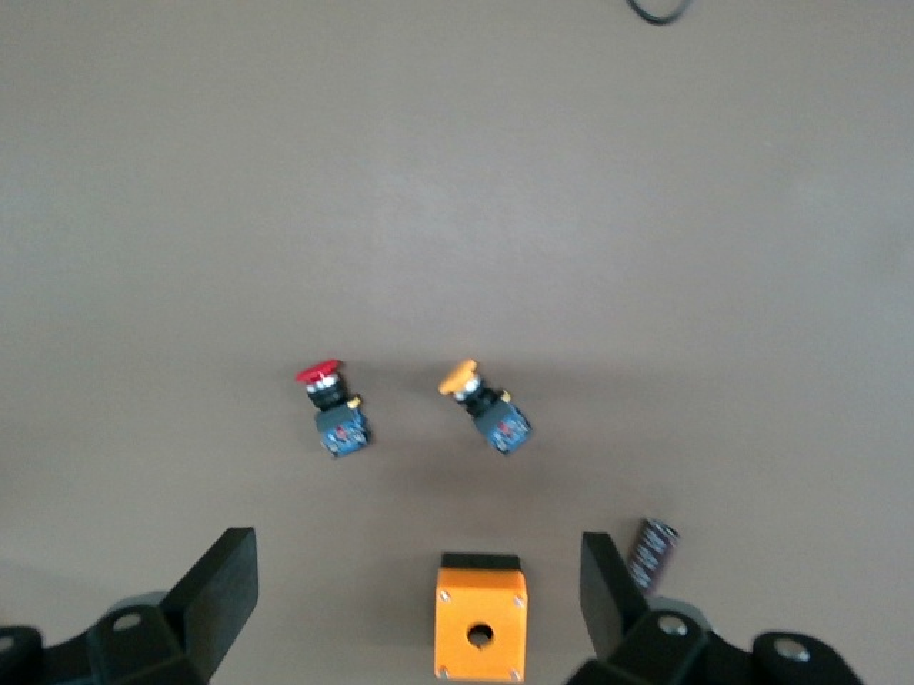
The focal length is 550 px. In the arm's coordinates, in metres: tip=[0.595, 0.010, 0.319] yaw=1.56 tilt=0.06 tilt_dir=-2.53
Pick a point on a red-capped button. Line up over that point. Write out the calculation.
Red-capped button: at (319, 371)
Where the gripper would land: (456, 392)
Gap right in the image: about -0.112 m
Gap up in the image: about 0.019 m
Image right, in the arm's axes = (cos(yaw), sin(yaw)) = (cos(1.56), sin(1.56)) = (0.011, 1.000)
Image up, in the arm's axes = (-sin(yaw), cos(yaw)) = (-1.000, 0.011)
Move = gap right * image right + gap up * image up = -0.112 * (0.011, 1.000) + 0.019 * (-1.000, 0.011) = (-0.020, -0.112) m
Target = tip + move = (0.595, 0.010) + (-0.020, -0.112) = (0.575, -0.102) m
Length of the move = sqrt((-0.020)^2 + (-0.112)^2) = 0.114 m
Lined up already (within 0.02 m)? 0.114 >= 0.02, so no
